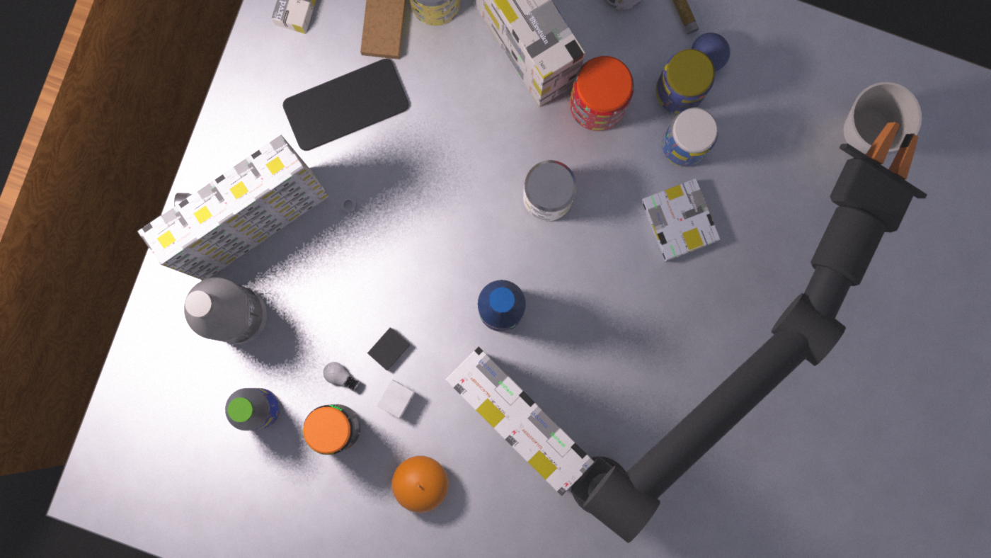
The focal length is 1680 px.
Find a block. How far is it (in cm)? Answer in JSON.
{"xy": [396, 399], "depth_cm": 217.7}
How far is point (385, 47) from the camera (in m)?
2.224
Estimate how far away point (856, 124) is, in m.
2.237
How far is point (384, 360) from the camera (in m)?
2.202
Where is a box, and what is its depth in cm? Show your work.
Position in the image: (519, 420)
Edge pixels: (462, 363), (577, 478)
Span in pixels = √((577 − 462)² + (478 − 363)²) = 163 px
Actual span ≈ 18.8 cm
Distance = focal length × actual span ÷ span in pixels = 1680 × 18.8 ÷ 163 = 193.8 cm
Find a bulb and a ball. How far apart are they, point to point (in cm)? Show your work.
Bulb: pixel (339, 376), depth ≈ 219.3 cm
Ball: pixel (713, 48), depth ≈ 219.5 cm
Offset across the image ≈ 65.1 cm
Depth offset = 219.5 − 219.3 = 0.2 cm
Total distance = √(offset across the image² + depth offset²) = √(65.1² + 0.2²) = 65.1 cm
